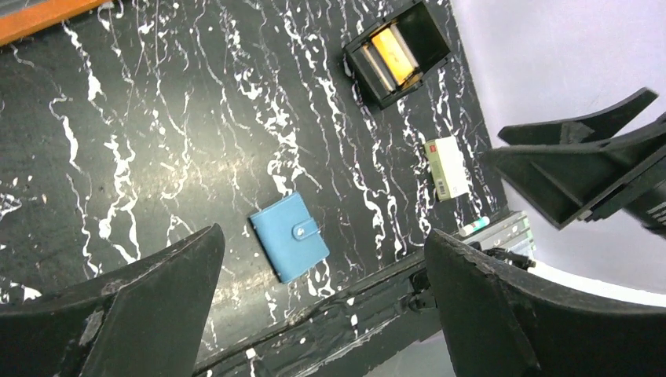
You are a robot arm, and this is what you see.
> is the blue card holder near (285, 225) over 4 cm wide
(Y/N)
Y
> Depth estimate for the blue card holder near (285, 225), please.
In camera coordinates, the blue card holder near (285, 225) has a depth of 46.5 cm.
